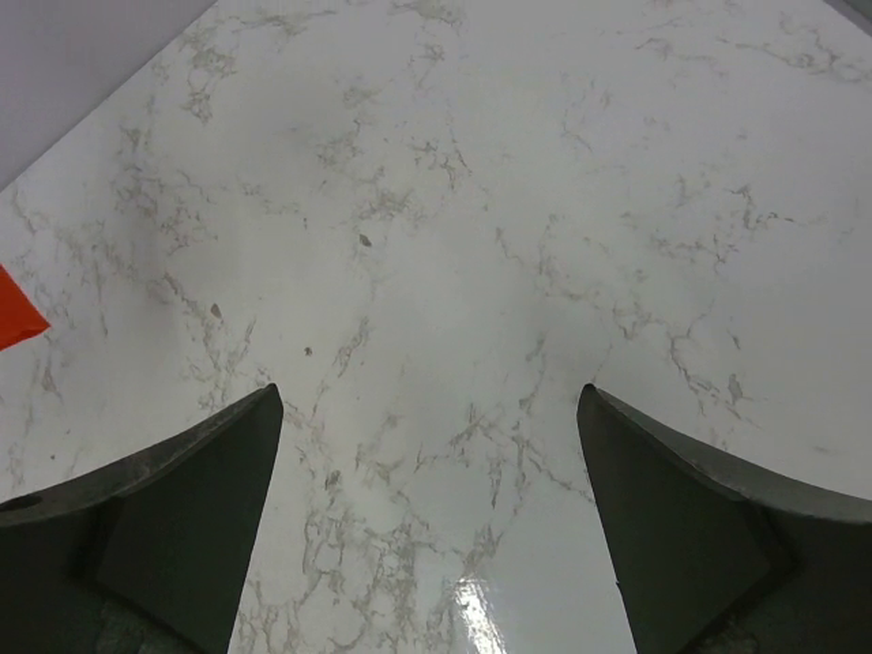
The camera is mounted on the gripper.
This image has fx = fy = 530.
Question: Looking at this frame, how far are the fingertips from the orange cloth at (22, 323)? Reply in plain English.
Answer: Straight-line range from the fingertips to the orange cloth: 0.249m.

